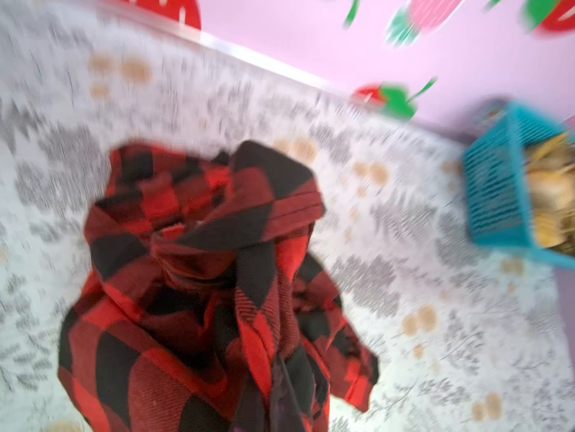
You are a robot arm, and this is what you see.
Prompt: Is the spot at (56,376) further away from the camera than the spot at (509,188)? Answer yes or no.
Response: No.

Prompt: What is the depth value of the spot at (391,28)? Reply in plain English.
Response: The spot at (391,28) sits 0.374 m from the camera.

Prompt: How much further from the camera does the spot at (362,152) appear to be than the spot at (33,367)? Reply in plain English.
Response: The offset in depth of the spot at (362,152) relative to the spot at (33,367) is 0.223 m.

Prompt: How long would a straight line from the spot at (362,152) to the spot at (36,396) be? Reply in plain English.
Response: The estimated distance from the spot at (36,396) to the spot at (362,152) is 0.507 m.

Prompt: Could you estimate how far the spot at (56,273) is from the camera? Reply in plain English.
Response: Along the camera's viewing axis, the spot at (56,273) is 0.233 m out.

